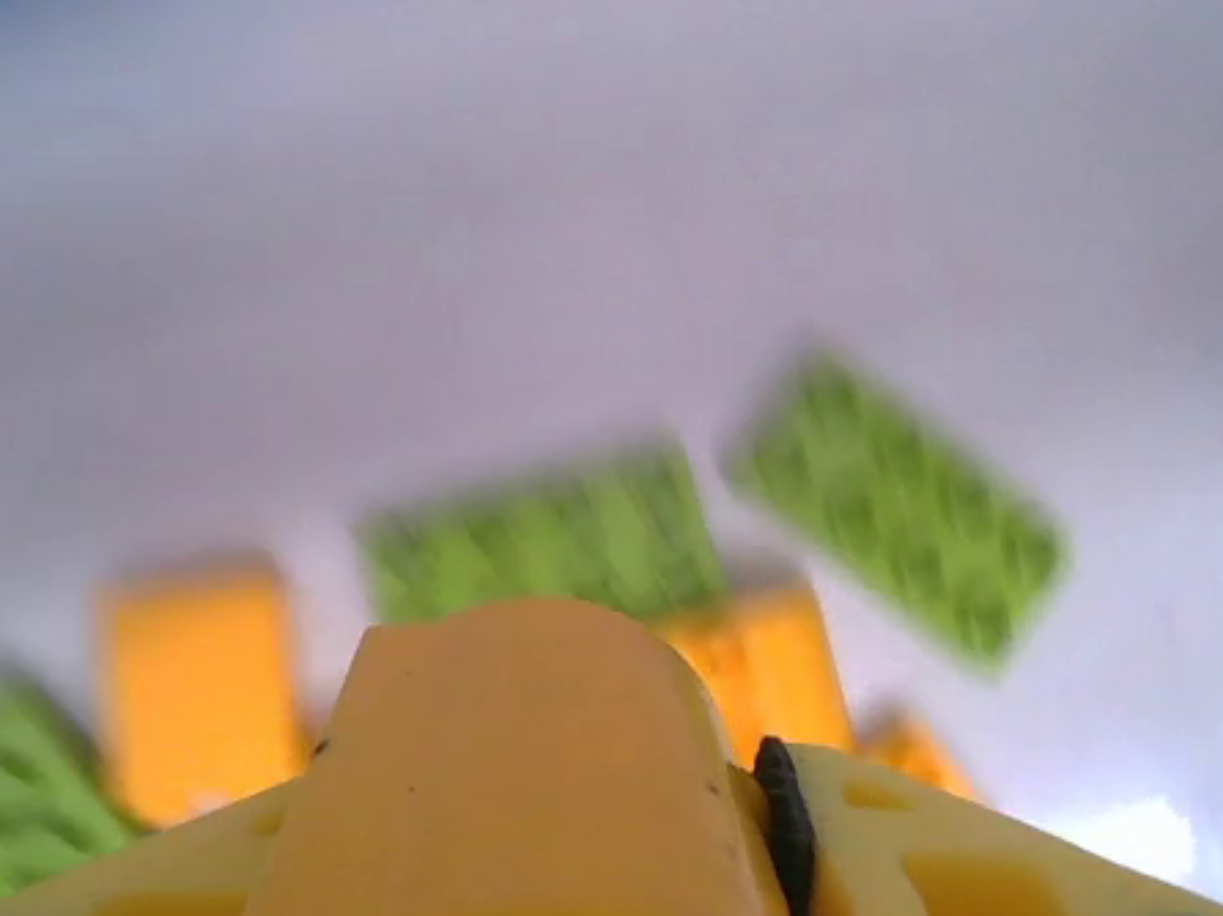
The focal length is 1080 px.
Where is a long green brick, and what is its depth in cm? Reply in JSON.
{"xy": [845, 462], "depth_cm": 20.9}
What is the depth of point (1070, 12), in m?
0.23
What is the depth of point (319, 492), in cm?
21.0
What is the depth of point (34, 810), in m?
0.19
